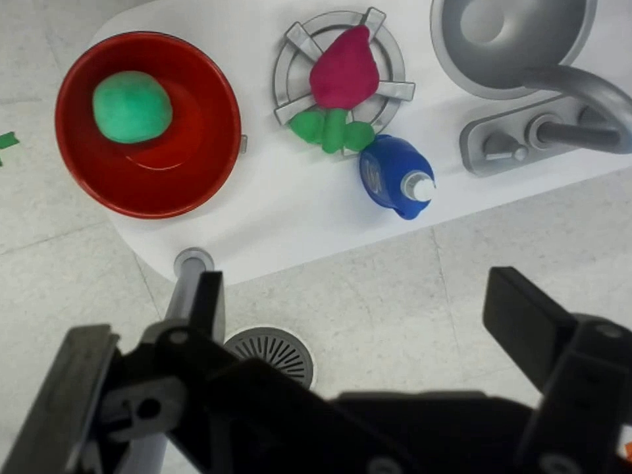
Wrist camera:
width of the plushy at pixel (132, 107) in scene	6cm
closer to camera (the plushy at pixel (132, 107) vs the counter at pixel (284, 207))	The plushy
